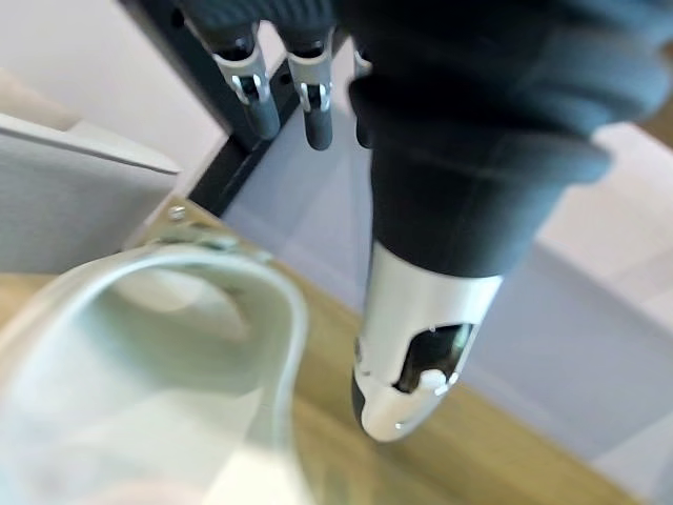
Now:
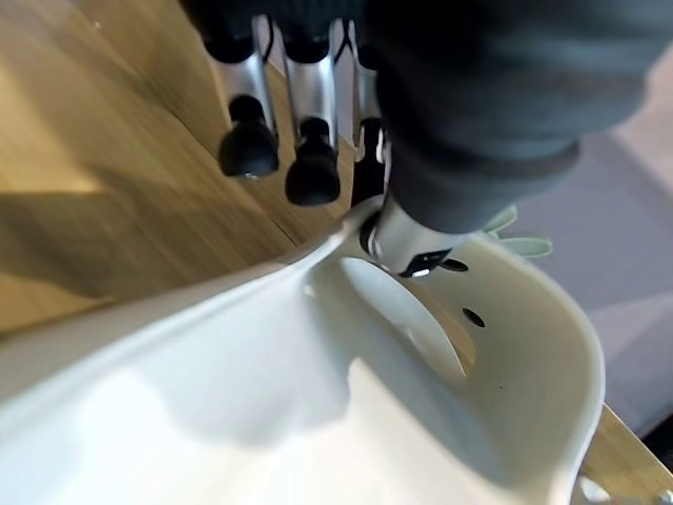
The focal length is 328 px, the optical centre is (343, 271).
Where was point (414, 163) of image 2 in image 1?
on the gripper
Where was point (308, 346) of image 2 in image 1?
out of view
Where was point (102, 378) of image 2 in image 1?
out of view
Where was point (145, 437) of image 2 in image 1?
out of view
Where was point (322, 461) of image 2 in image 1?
out of view
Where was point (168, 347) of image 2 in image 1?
out of view
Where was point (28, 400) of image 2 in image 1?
out of view
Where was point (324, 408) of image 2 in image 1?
out of view
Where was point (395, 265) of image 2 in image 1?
moved
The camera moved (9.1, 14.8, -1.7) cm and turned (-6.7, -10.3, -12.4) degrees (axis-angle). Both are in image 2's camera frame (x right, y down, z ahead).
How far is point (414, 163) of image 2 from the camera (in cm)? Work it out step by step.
In image 1: it moves with the camera, so can't triangulate
Depth by eye ≈ 7.2 cm
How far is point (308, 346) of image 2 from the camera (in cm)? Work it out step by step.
In image 1: out of view, so can't triangulate
Depth by eye ≈ 16.7 cm
